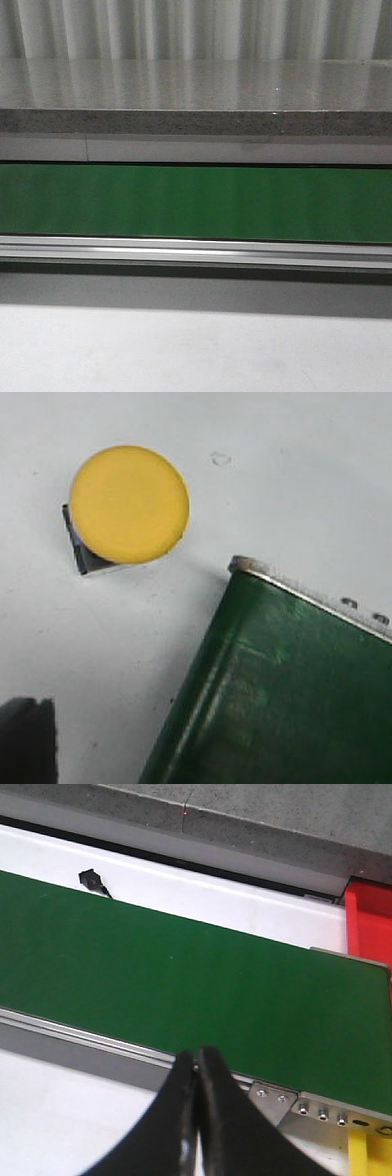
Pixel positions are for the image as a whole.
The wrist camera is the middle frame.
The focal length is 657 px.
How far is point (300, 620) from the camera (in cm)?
23.0
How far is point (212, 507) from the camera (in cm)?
29.5
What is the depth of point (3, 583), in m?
0.270
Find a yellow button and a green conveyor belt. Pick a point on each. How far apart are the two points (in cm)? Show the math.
Yellow button: at (129, 502), depth: about 21.3 cm
Green conveyor belt: at (289, 766), depth: about 22.6 cm
Difference in the image plane: about 10.3 cm
Depth difference = 22.6 - 21.3 = 1.3 cm
Distance = sqrt(difference in the image plane^2 + depth difference^2) = sqrt(10.3^2 + 1.3^2) = 10.4 cm
